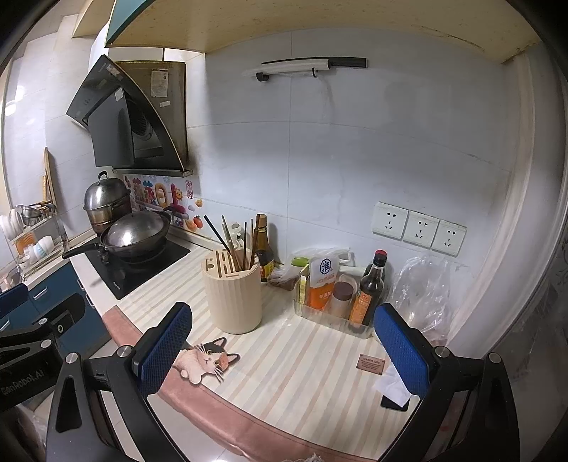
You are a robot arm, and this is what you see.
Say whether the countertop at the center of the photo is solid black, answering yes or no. No
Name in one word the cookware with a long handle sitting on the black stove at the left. Wok
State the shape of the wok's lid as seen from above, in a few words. Round, domed
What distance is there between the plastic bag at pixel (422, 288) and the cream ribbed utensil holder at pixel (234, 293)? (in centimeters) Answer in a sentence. I'd say 46.3 cm.
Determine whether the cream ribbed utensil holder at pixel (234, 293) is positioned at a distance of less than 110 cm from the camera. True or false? True.
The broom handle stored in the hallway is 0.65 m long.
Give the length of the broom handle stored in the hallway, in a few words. 0.65 m
